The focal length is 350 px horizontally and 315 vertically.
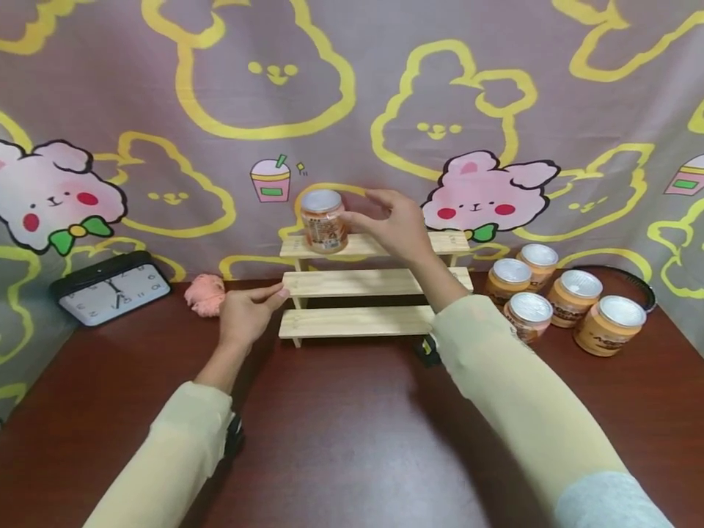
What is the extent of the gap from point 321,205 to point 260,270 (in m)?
0.229

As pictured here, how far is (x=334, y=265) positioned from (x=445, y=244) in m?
0.209

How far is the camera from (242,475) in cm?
43.2

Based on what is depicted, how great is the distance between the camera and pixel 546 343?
55.1 centimetres

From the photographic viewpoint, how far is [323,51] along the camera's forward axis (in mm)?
362

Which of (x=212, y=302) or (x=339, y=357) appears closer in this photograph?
(x=339, y=357)

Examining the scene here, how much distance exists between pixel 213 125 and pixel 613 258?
0.708m

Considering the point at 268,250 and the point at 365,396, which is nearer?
the point at 365,396

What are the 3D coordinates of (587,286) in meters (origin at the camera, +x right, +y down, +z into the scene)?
(0.350, 0.037, 0.489)

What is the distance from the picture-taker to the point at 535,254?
1.817 ft

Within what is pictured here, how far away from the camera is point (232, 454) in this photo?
450 mm

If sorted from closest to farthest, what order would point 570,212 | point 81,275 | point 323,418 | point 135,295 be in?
point 323,418, point 570,212, point 81,275, point 135,295

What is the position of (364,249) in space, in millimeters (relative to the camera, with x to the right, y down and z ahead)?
(20, -26, 559)

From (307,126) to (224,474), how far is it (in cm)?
48.9

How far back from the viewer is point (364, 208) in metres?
0.528

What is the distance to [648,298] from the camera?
57.2 centimetres

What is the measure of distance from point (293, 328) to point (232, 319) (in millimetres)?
105

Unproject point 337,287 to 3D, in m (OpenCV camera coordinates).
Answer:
(-0.022, 0.041, 0.554)

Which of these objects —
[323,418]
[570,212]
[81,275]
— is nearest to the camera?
[323,418]

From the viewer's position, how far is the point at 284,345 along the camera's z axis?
1.832 feet

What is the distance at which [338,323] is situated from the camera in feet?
1.780

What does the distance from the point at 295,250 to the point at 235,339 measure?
18.4 centimetres

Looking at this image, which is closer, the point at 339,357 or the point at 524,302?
the point at 524,302
